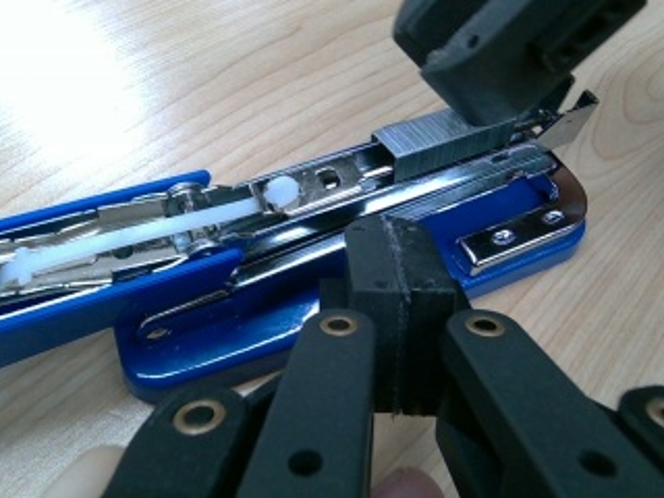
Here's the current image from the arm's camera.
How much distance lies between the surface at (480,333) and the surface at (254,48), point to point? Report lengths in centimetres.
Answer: about 16.3 cm
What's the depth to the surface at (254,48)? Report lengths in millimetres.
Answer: about 185 mm
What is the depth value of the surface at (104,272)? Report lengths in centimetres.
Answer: about 8.6 cm
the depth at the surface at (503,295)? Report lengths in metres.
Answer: about 0.127 m
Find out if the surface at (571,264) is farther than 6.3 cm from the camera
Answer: yes
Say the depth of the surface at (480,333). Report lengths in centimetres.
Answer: about 6.1 cm
